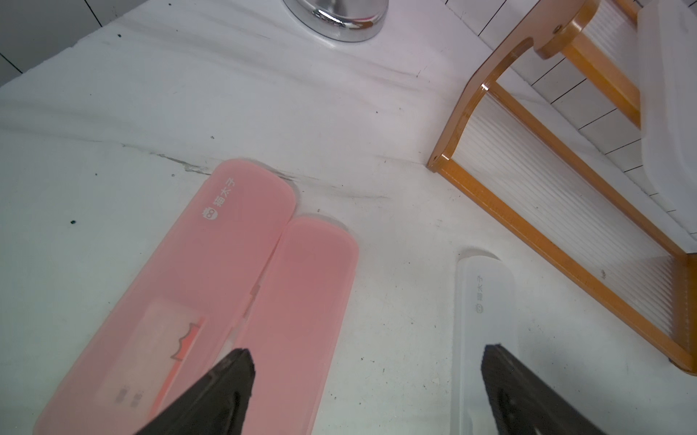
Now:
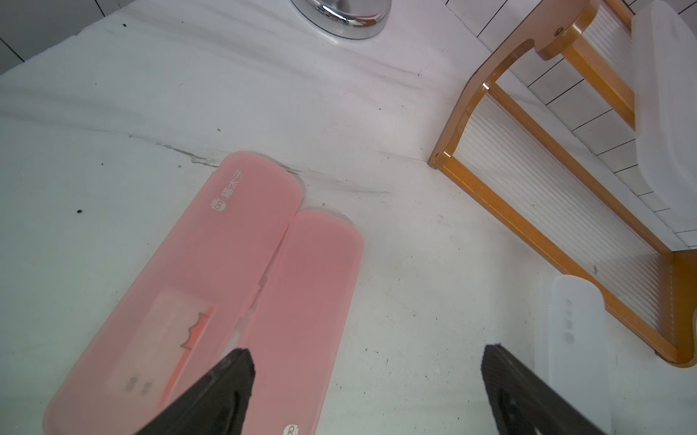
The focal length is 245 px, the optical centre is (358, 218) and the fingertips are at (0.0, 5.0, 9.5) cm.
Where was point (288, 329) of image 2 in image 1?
[281, 338]
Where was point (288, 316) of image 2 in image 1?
[281, 325]
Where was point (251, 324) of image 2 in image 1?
[243, 333]
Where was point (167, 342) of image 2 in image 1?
[157, 353]
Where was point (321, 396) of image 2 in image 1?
[315, 406]
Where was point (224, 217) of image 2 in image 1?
[216, 225]
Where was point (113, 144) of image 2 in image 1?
[108, 154]
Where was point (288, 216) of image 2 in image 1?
[281, 224]
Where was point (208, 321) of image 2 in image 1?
[199, 331]
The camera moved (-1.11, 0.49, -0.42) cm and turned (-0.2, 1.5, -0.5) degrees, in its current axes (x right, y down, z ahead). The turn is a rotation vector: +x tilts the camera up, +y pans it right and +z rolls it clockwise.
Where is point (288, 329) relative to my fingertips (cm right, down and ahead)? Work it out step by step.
Same point in image 1: (281, 338)
Lens distortion: small
Without the rotation = (281, 338) rotated by (0.2, -1.5, 0.5) degrees = (273, 337)
Disparity in x = 273 - 288 = -15 px
Pixels from centre = 273 - 358 = -85 px
Depth = (focal length * move right - pixels from centre * move ahead) / disparity = (245 * (-1.11) - (-85) * (-0.42)) / (-15) = (-271.95 - 35.7) / (-15) = -307.65 / (-15) = 20.5 cm
Right of the camera ~ -5.8 cm
Down from the camera ~ 8.8 cm
Offset = (right, down, depth) - fingertips = (-5.8, 8.8, 20.5) - (0.0, 5.0, 9.5) = (-5.8, 3.8, 11.0) cm
Between the fingers? no
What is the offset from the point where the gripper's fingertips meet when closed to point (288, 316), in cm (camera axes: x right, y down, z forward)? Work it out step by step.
Same point in image 1: (281, 325)
Lens distortion: small
Without the rotation = (281, 325) rotated by (0.2, -1.5, 0.5) degrees = (273, 324)
Disparity in x = 273 - 288 = -15 px
Pixels from centre = 273 - 358 = -85 px
Depth = (focal length * move right - pixels from centre * move ahead) / disparity = (245 * (-1.11) - (-85) * (-0.42)) / (-15) = (-271.95 - 35.7) / (-15) = -307.65 / (-15) = 20.5 cm
Right of the camera ~ -5.9 cm
Down from the camera ~ 7.8 cm
Offset = (right, down, depth) - fingertips = (-5.9, 7.8, 20.5) - (0.0, 5.0, 9.5) = (-5.9, 2.8, 11.0) cm
Between the fingers? no
